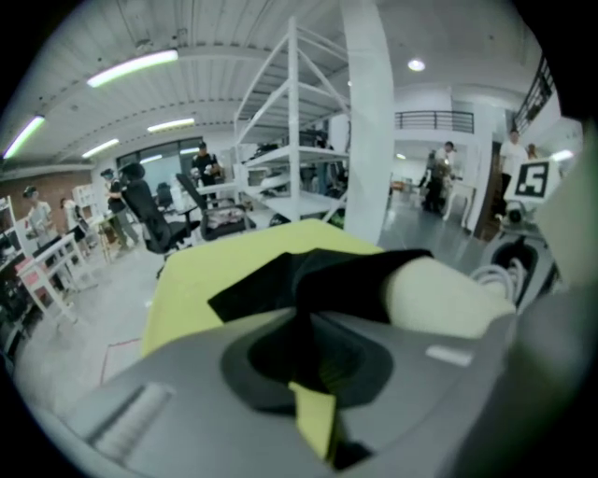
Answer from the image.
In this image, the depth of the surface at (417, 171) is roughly 4537 millimeters.
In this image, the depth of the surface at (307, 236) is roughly 502 millimeters.
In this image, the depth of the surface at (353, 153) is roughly 865 millimeters.
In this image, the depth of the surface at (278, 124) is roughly 1307 millimeters.
